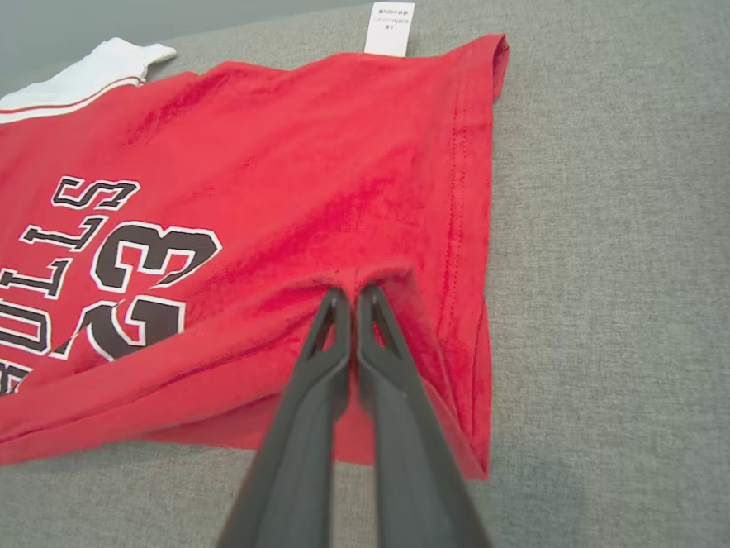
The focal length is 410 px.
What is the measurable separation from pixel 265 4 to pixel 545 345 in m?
0.640

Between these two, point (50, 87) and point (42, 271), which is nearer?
point (42, 271)

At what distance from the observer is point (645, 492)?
15.2 centimetres

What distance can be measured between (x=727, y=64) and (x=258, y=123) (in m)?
0.257

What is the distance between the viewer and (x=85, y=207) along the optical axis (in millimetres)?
253

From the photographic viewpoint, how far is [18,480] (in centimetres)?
20.2

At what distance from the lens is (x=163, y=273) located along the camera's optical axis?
8.58 inches

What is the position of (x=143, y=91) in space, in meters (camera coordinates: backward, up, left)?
(-0.276, 0.131, 0.158)

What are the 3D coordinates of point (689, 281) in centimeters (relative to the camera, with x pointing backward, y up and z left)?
(-17.4, -0.3, -13.4)

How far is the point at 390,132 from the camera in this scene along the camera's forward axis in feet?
0.725

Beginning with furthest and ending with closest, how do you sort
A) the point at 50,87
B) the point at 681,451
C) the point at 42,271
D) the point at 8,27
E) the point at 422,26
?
the point at 8,27
the point at 50,87
the point at 422,26
the point at 42,271
the point at 681,451

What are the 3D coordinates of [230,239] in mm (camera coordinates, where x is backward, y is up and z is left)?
(-218, 19, 73)

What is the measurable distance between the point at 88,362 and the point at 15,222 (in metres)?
0.137

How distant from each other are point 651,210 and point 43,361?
1.047 feet

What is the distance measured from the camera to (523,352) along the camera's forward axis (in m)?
0.175

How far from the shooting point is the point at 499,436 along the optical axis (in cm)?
16.6

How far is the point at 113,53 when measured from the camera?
0.335m

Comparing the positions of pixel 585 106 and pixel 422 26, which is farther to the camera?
pixel 422 26

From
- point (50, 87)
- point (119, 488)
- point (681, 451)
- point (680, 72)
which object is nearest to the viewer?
point (681, 451)

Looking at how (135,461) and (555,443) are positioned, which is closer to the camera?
(555,443)

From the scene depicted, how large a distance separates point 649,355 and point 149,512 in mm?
226

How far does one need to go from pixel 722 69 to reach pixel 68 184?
1.290 feet

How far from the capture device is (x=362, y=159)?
21.6 centimetres
